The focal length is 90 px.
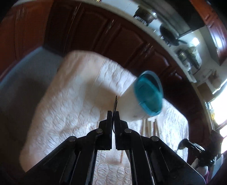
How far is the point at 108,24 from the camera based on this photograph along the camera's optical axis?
61.5cm

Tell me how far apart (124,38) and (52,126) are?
83.5 centimetres

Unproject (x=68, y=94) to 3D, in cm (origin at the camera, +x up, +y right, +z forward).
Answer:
(-0.3, -11.9, 22.0)

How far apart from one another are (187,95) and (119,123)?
1.239m

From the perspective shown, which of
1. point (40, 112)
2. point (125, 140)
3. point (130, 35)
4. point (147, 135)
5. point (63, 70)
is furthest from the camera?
point (130, 35)

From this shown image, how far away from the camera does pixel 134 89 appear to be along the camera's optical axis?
200 millimetres

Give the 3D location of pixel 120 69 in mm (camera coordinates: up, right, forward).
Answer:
(93, 33, 337)

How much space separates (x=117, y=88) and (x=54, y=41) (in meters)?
1.055

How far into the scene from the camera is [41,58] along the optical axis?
2.507 ft

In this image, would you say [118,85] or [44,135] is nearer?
[44,135]

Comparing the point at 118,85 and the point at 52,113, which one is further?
the point at 118,85

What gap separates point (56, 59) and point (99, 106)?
1023 millimetres

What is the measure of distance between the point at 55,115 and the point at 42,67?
0.931 metres

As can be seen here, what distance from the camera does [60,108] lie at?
0.192m

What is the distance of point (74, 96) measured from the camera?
0.742 ft

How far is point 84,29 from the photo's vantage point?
663 mm

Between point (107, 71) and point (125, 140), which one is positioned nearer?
point (125, 140)

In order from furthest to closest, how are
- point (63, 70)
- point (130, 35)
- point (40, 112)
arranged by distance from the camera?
point (130, 35) → point (63, 70) → point (40, 112)

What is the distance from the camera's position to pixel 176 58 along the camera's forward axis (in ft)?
2.253

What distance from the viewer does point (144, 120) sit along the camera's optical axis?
12.82 inches

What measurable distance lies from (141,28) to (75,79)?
0.720 metres

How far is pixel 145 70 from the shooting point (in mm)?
917

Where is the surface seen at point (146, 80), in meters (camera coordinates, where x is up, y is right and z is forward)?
(0.040, 0.111, 0.263)
